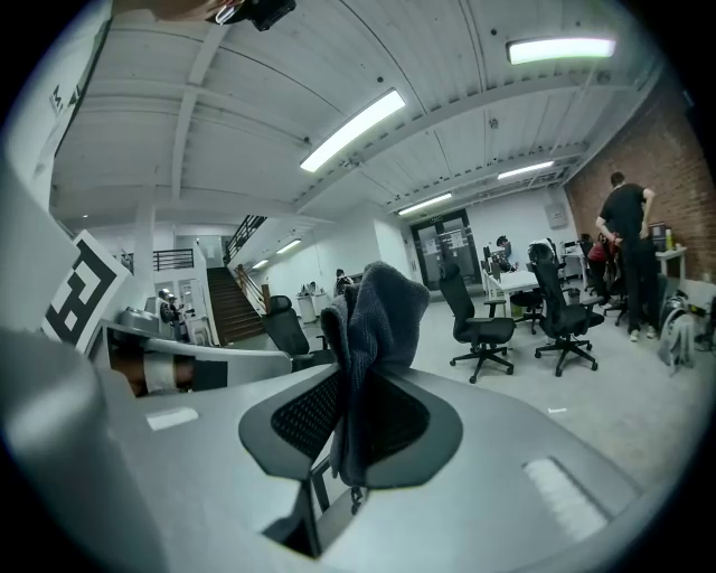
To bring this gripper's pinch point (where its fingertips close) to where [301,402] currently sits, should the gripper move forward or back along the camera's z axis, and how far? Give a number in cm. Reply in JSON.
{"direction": "back", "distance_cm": 3.8}

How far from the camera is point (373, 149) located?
185.9cm

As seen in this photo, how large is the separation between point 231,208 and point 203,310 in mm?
2606

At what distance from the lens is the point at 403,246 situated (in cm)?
448.5

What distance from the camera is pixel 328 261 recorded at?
14.127 ft

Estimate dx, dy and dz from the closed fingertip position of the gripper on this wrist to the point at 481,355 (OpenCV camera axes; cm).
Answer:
(126.8, 69.4, 126.5)

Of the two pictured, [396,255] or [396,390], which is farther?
[396,255]

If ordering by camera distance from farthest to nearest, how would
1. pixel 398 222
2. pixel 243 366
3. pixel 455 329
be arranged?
pixel 398 222 → pixel 455 329 → pixel 243 366

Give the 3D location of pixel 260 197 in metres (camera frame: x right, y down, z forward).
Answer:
(-1.604, -1.406, 2.489)

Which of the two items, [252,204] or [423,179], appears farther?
[423,179]

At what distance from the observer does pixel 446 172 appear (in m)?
2.766

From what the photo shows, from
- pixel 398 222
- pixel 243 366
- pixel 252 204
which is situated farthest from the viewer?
pixel 398 222

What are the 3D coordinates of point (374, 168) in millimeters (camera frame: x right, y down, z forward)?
(314, -1803, 2428)

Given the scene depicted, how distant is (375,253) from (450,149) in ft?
7.665

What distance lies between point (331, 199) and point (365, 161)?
1.363m

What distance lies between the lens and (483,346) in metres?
1.416

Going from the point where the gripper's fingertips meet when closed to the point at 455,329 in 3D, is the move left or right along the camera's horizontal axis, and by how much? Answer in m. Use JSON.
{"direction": "right", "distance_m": 1.007}

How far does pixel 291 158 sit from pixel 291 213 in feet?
3.972

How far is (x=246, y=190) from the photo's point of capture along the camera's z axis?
219.5cm

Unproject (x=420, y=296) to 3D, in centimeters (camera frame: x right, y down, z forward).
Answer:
(4.1, 1.0, 10.3)

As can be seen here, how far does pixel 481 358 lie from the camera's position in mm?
1342

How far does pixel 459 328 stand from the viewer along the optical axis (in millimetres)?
1462

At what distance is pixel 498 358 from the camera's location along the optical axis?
1241mm

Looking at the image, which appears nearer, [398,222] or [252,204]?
[252,204]

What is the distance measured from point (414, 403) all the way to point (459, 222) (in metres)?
5.269

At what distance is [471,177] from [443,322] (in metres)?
2.967

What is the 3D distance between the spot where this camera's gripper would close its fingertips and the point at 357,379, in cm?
1.9
